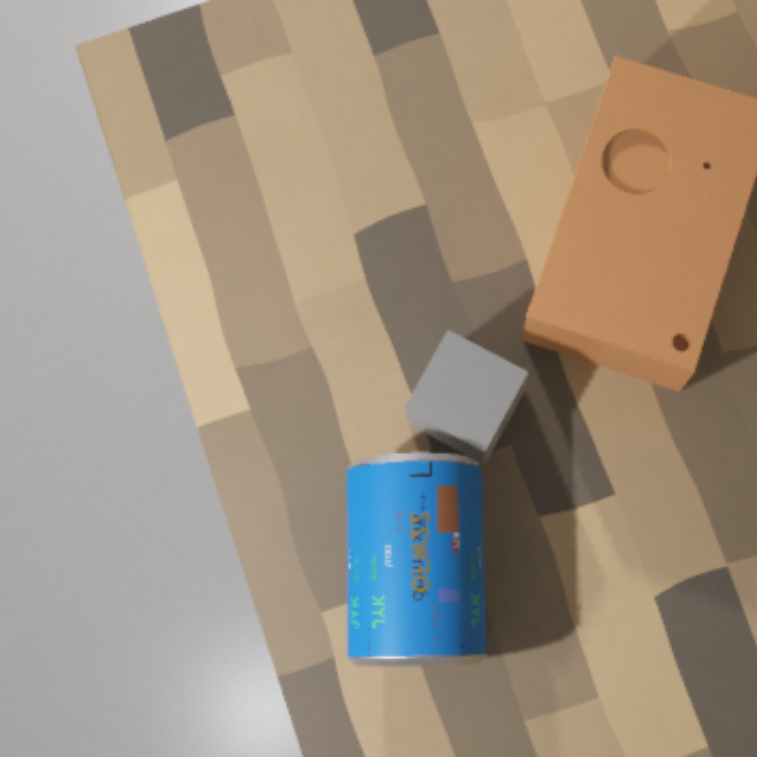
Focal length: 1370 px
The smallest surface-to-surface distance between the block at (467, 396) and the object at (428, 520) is 5 millimeters.
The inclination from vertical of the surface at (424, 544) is 80 deg.
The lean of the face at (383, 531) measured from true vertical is 66 deg.
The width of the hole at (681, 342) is 10 millimeters.
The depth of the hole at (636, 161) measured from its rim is 4 millimeters.
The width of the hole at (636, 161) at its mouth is 38 millimeters.
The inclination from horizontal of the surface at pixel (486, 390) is 0 deg.
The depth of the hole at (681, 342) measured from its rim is 8 millimeters.
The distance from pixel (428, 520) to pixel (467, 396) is 76 millimeters.
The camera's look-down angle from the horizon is 78 deg.
